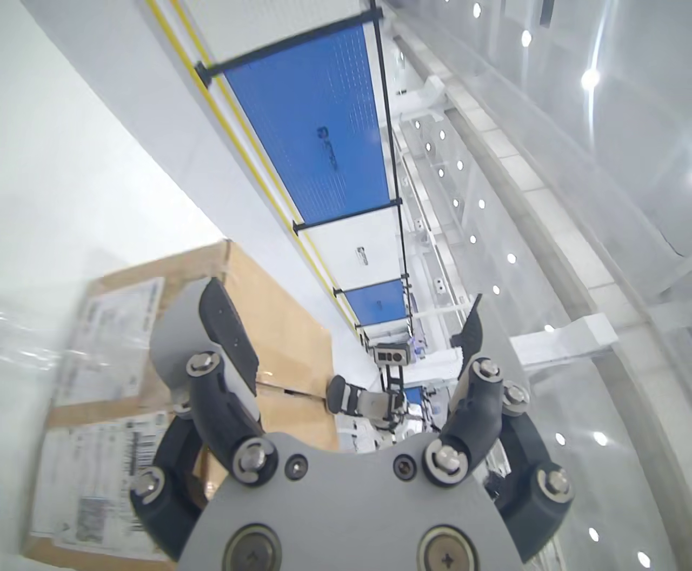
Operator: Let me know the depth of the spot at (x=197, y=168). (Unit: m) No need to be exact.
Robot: Approximately 1.39 meters.
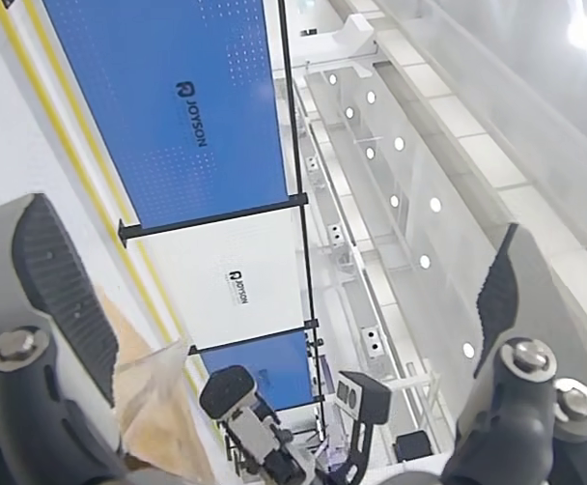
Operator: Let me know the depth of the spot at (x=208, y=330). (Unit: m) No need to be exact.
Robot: Approximately 3.81 meters.
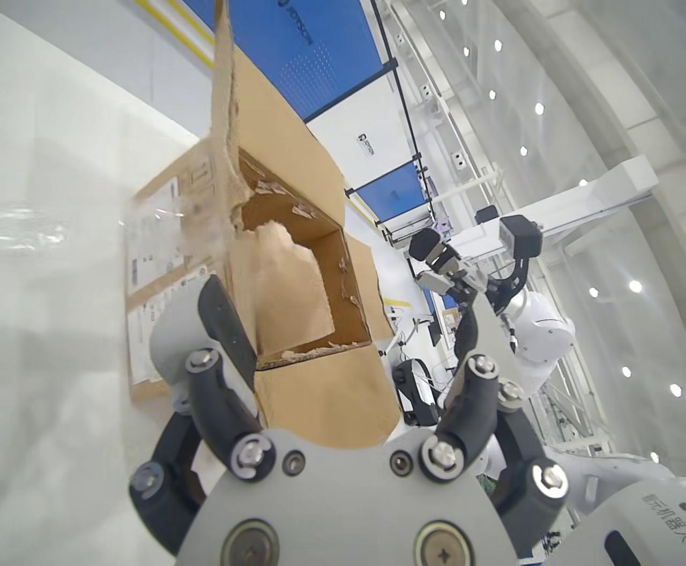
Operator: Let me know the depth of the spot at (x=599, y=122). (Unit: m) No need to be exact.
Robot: Approximately 5.60 meters.
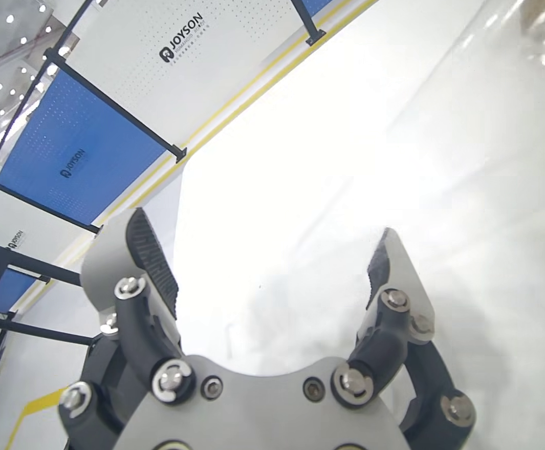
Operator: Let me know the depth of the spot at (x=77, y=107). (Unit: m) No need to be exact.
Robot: Approximately 1.72 meters.
